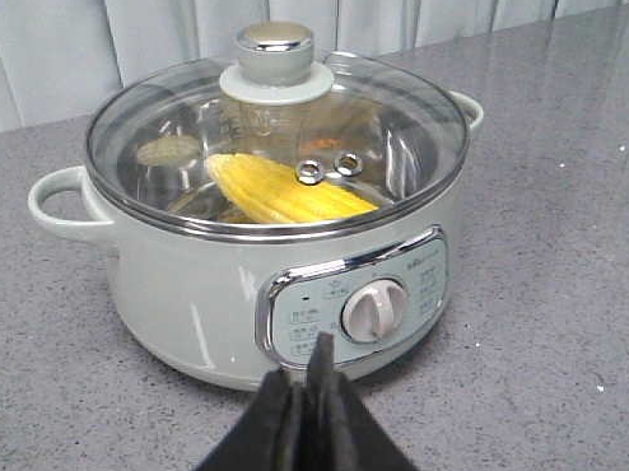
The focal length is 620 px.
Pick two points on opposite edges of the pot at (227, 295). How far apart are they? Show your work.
Actual size ≈ 24.3 cm
Edges: (87, 133), (451, 288)
Size in pixels = √((451 - 87)² + (288 - 133)²) = 396 px
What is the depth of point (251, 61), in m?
0.357
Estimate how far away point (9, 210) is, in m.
0.575
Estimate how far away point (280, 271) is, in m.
0.317
